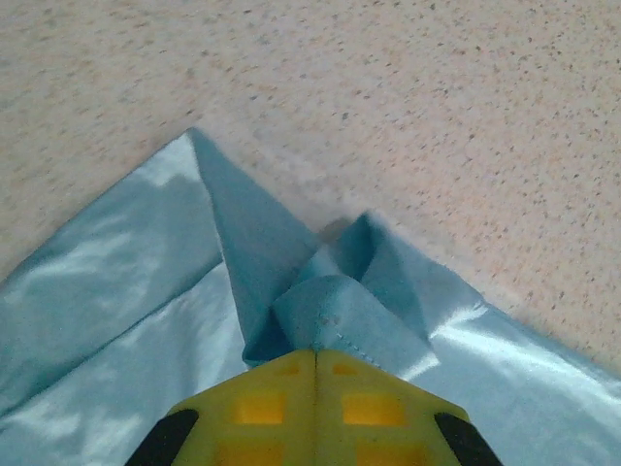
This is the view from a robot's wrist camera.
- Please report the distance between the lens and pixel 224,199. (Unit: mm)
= 234
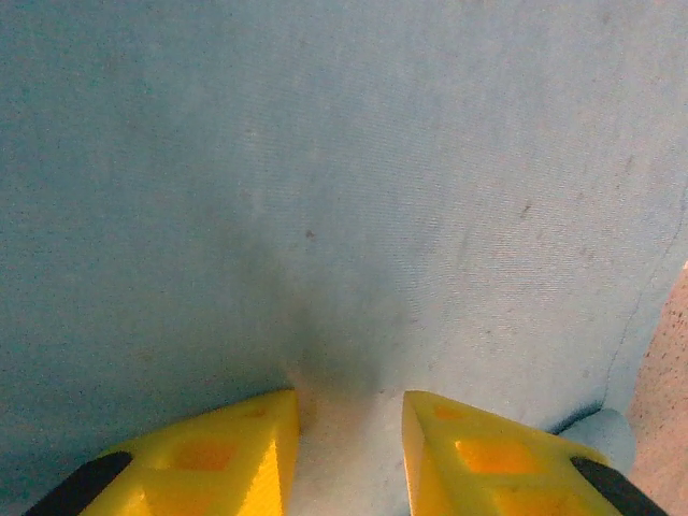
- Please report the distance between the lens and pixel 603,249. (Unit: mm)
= 137
